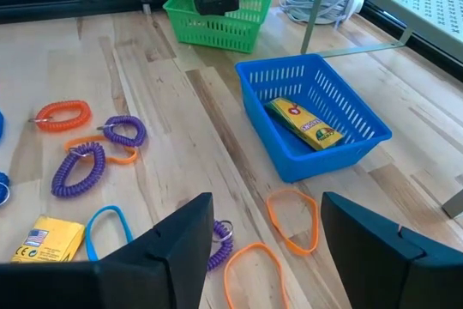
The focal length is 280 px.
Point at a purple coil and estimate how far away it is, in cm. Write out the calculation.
Pixel: (64, 191)
Edges: (63, 197), (98, 144)
Apparent span = sqrt((98 - 63)^2 + (197 - 144)^2) = 64 px
Actual span: about 6.0 cm
Depth = focal length * actual span / apparent span = 280 * 6.0 / 64 = 26.2 cm
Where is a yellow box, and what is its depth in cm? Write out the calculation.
Pixel: (53, 240)
Edges: (26, 238), (77, 249)
Apparent span = sqrt((77 - 26)^2 + (249 - 238)^2) = 52 px
Actual span: about 3.9 cm
Depth = focal length * actual span / apparent span = 280 * 3.9 / 52 = 21.0 cm
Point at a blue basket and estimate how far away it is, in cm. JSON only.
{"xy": [298, 77], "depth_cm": 36.2}
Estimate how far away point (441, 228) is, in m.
0.267
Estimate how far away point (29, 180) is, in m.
0.266
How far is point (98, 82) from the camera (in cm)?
37.2
